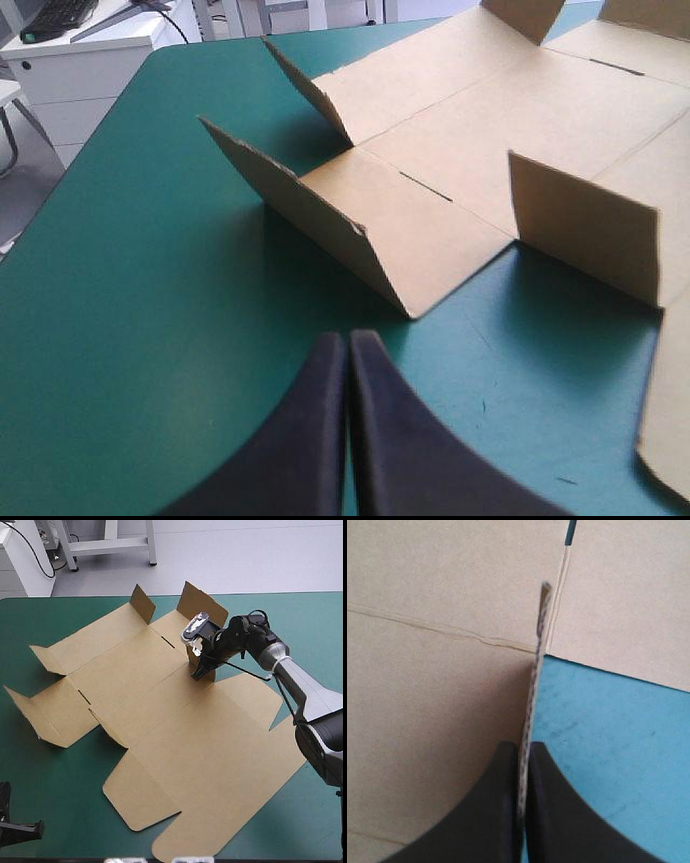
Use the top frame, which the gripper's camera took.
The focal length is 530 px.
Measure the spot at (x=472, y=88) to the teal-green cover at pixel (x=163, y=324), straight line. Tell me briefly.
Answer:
Somewhere around 0.385 meters.
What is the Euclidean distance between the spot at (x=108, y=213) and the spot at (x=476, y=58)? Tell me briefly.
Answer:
Somewhere around 0.413 meters.
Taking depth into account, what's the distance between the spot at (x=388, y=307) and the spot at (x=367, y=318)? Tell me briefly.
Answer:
Around 0.017 meters, point to point.
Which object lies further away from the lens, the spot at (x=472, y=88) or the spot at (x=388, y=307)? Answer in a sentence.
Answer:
The spot at (x=472, y=88) is the more distant one.
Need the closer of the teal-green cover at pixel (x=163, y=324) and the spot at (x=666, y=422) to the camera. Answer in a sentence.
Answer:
The spot at (x=666, y=422) is closer.
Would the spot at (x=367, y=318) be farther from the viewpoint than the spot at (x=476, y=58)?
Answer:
no
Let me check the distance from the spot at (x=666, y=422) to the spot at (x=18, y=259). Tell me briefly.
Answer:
Roughly 0.453 meters in a straight line.
